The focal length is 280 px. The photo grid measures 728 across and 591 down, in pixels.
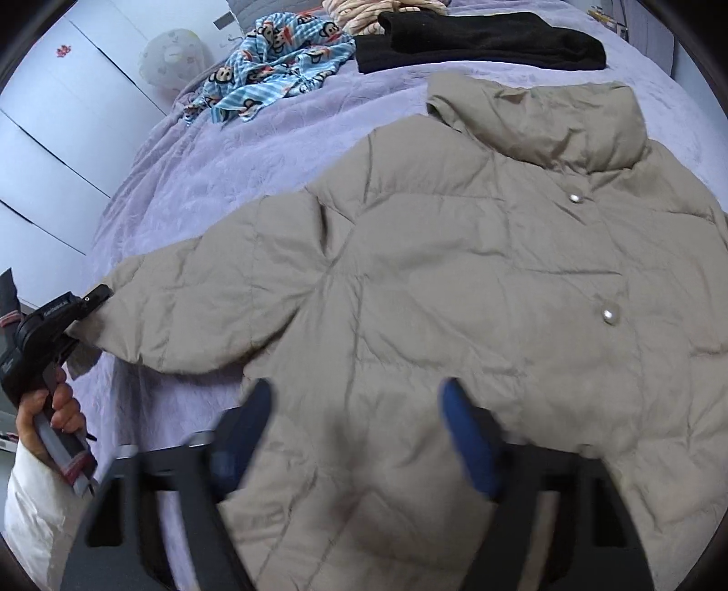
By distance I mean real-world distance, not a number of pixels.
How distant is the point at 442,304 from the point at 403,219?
6.9 cm

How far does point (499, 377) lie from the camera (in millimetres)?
147

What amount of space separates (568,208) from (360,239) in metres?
0.175

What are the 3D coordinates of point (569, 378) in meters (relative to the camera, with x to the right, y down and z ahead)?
(0.128, 0.041, 0.127)

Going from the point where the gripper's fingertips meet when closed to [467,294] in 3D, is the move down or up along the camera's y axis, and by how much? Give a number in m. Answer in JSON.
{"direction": "up", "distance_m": 0.046}

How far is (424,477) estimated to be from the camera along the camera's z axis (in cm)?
13.6

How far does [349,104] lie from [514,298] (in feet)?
1.173

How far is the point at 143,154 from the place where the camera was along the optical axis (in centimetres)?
57.8

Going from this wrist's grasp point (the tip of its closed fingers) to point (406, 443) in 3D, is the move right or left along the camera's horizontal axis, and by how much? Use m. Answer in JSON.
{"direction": "right", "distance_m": 0.030}

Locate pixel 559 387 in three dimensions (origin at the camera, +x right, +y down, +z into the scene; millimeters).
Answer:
(120, 46, 128)

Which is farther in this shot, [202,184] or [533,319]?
[202,184]

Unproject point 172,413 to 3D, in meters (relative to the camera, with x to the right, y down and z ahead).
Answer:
(-0.205, 0.117, 0.250)

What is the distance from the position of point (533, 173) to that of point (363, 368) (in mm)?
215

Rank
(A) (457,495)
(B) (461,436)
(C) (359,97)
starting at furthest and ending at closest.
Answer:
(C) (359,97) > (A) (457,495) > (B) (461,436)

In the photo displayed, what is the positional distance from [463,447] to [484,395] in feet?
0.248

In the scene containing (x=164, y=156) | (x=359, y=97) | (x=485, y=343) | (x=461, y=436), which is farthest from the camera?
(x=164, y=156)

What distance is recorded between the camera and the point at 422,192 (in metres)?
0.203

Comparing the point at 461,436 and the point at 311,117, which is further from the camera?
the point at 311,117

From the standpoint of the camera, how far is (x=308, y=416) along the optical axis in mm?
185

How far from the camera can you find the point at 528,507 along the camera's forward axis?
0.143ft

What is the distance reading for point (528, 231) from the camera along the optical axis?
0.171 meters

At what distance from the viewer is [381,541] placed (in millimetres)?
127

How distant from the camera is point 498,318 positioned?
15.3cm

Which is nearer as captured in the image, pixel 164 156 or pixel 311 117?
pixel 311 117

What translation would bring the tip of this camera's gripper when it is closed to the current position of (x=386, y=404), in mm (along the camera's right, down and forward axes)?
(18, 23, 37)

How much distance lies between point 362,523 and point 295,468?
6.2cm

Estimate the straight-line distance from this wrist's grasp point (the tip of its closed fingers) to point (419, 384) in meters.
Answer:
0.051
